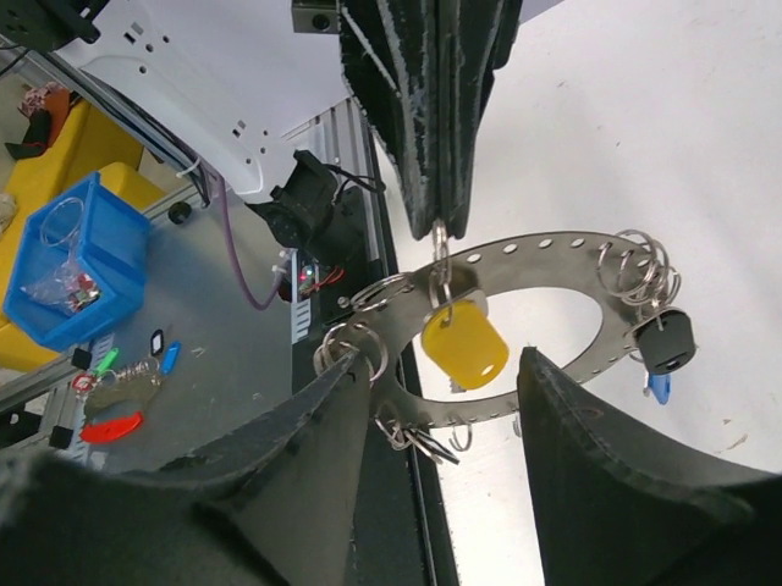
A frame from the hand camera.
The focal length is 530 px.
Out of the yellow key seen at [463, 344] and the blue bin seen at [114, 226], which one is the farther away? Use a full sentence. Between the yellow key seen at [463, 344] and the blue bin seen at [114, 226], the one lying at greater depth is the blue bin.
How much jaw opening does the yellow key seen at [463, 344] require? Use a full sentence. Width-wise, the yellow key seen at [463, 344] comes in at 0.8 inches.
